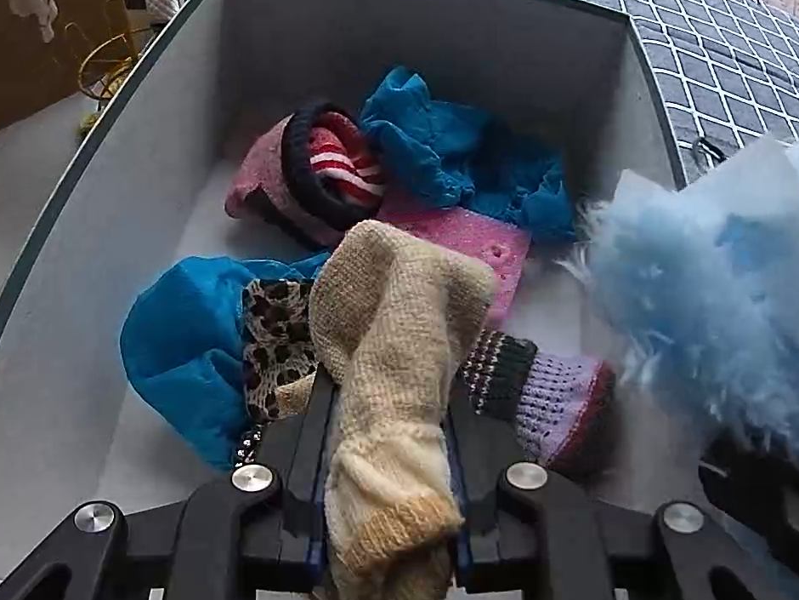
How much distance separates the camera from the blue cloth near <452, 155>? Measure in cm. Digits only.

23.6

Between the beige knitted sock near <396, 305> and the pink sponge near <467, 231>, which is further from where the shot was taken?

pink sponge

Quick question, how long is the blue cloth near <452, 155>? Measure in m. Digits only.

0.113

